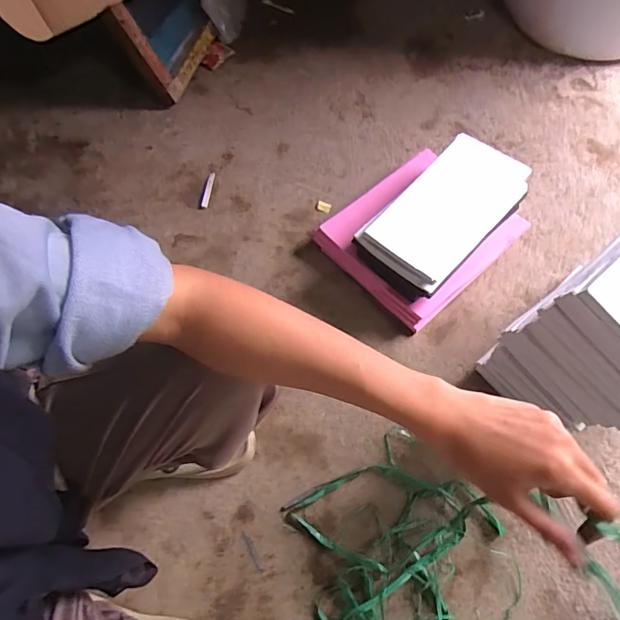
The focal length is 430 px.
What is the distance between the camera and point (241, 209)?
875 mm

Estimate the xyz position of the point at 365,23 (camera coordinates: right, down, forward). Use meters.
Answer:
(0.160, -0.829, 1.249)

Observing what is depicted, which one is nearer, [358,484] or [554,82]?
[358,484]

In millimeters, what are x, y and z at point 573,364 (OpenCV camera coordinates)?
(303, 63, 498)

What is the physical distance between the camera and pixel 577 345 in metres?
0.470

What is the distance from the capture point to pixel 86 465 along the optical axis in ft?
1.312

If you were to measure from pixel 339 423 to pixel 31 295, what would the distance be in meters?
0.542

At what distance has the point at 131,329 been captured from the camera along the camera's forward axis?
0.864 ft

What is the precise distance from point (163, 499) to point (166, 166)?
0.638 meters

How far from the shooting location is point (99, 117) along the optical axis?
969mm

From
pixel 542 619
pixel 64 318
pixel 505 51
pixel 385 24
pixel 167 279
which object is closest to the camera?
pixel 64 318

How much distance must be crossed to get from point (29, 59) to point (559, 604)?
4.376 feet

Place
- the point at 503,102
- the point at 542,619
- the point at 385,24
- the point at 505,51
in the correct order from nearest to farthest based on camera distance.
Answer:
the point at 542,619 → the point at 503,102 → the point at 505,51 → the point at 385,24

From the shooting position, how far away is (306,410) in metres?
0.696

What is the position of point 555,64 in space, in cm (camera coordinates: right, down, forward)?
(60.7, -60.7, 106.9)

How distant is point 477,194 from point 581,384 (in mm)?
375

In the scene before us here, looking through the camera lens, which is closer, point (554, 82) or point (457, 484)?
point (457, 484)

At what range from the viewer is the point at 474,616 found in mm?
579

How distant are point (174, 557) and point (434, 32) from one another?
1372 mm

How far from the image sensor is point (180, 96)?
979mm

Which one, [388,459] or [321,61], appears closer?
[388,459]

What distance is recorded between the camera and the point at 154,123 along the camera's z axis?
3.163 ft

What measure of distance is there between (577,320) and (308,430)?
40.6cm
